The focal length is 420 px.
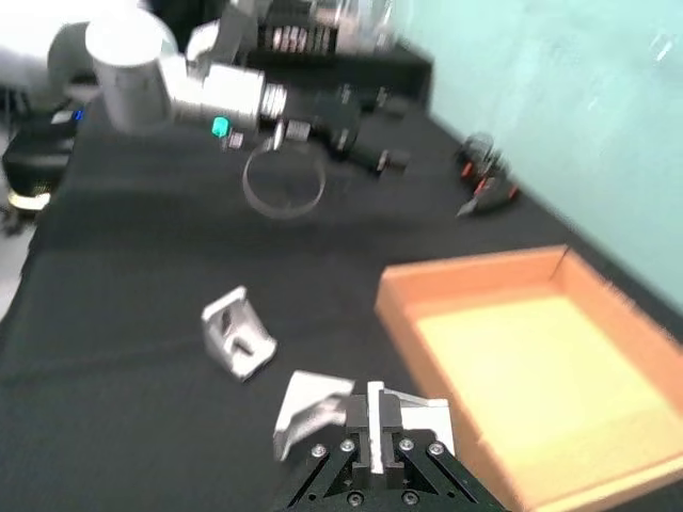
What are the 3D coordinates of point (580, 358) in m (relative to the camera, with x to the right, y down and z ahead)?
(0.203, 0.087, 0.354)

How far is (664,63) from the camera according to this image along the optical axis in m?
0.659

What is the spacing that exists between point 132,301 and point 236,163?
0.854 feet

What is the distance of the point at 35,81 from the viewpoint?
36.3cm

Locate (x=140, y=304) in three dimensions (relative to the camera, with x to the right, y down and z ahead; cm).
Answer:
(-16.3, 3.9, 34.0)

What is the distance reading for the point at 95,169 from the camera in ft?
1.617

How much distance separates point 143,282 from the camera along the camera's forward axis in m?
0.360

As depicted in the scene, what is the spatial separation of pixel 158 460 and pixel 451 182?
1.592 ft

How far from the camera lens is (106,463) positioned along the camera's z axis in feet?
0.793

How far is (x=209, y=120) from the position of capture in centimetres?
38.8

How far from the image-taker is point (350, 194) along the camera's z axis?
52.4cm

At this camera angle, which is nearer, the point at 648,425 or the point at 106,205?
the point at 648,425

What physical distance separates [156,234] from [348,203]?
0.217 meters

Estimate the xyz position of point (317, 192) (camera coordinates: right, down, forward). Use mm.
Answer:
(-28, -79, 516)

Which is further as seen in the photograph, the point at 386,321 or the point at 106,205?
the point at 106,205

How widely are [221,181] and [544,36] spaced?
2.517ft

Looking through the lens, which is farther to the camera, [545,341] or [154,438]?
[545,341]

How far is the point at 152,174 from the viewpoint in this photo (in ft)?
1.642

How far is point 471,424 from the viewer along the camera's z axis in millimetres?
249

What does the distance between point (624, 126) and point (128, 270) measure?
0.806 meters

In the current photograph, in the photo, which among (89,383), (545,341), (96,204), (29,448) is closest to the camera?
(29,448)

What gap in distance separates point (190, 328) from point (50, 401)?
0.325ft

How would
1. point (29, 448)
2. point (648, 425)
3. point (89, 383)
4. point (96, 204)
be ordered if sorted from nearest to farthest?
point (29, 448), point (89, 383), point (648, 425), point (96, 204)
